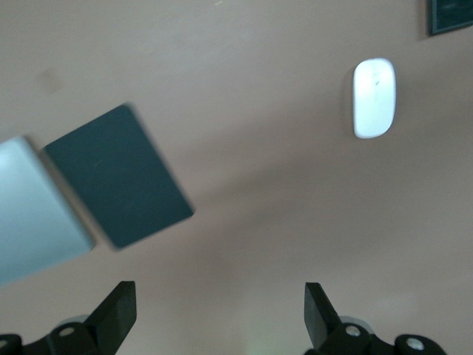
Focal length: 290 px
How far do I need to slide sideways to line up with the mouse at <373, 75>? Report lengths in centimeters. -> 20.4 cm right
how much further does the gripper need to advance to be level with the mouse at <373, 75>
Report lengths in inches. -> 10.4 in
